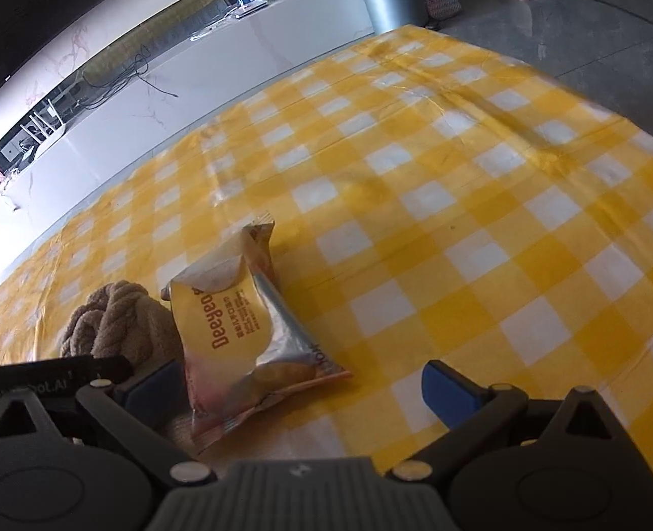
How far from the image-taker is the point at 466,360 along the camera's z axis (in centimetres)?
16.6

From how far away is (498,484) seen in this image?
0.049m

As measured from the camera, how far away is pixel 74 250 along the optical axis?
35.3 centimetres

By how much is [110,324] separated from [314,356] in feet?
0.377

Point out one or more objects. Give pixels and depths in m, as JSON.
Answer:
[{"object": "snack packet", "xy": [237, 331], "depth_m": 0.173}]

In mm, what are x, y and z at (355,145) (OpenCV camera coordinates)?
(23, -94, 287)

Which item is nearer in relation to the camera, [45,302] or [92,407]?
[92,407]

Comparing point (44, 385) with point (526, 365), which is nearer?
point (44, 385)

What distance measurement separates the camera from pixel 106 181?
141.4cm

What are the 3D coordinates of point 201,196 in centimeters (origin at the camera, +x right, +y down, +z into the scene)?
(-11.0, -6.1, 31.7)

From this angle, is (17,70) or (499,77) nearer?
(499,77)

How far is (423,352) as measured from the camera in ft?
0.579

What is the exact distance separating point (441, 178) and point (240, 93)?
1411mm

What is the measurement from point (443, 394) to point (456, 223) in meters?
0.127

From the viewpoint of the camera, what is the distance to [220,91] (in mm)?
1380

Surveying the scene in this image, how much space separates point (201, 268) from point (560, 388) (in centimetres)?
18.8

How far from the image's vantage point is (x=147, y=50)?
1.354 meters

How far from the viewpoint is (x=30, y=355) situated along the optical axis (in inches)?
10.89
